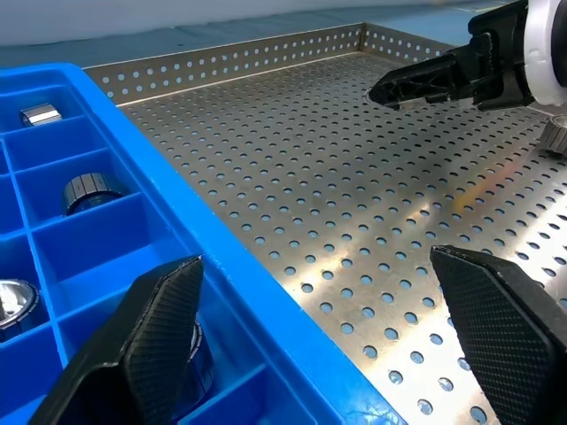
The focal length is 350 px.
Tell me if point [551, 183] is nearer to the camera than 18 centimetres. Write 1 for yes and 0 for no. 0
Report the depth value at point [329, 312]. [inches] Approximately 7.0 inches
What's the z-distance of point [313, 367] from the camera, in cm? Approximately 9.3 centimetres
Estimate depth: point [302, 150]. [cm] Approximately 29.6 centimetres
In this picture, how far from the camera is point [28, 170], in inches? Approximately 7.4 inches
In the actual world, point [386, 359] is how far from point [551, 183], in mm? Approximately 221 millimetres
